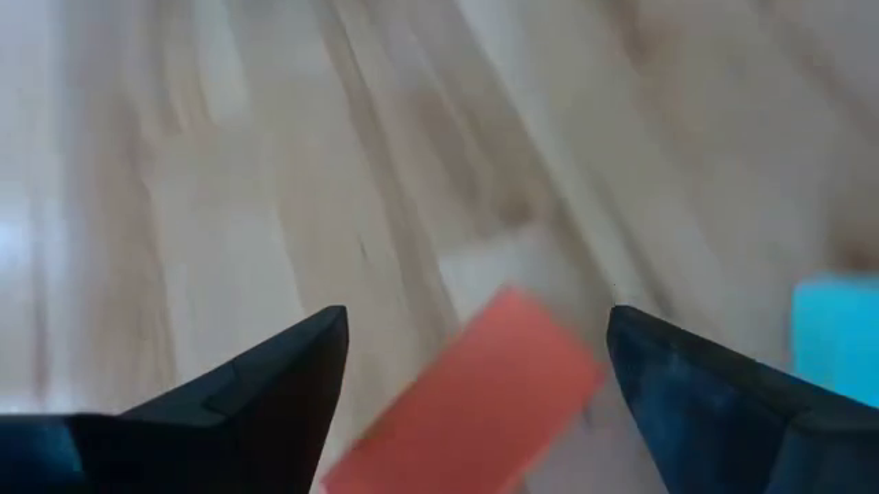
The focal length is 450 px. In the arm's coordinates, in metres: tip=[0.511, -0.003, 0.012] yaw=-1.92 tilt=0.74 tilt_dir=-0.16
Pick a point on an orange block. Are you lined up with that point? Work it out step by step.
Orange block: pixel (456, 441)
Going straight down, the gripper lands at: (490, 341)
Gap right in the picture ≈ -0.007 m
Gap up in the picture ≈ -0.025 m
Picture right, in the arm's axes = (cos(yaw), sin(yaw)) = (cos(-1.92), sin(-1.92)) = (-0.342, -0.940)
Picture up, in the arm's axes = (-sin(yaw), cos(yaw)) = (0.940, -0.342)
Move = gap right · picture right + gap up · picture up = -0.007 · (-0.342, -0.940) + (-0.025) · (0.940, -0.342) = (-0.021, 0.015) m
New position = tip + move = (0.511, -0.003) + (-0.021, 0.015) = (0.490, 0.012) m
Length of the move = √((-0.021)² + 0.015²) = 0.026 m
Lined up (within 0.02 m)? 0.026 ≥ 0.02, so no
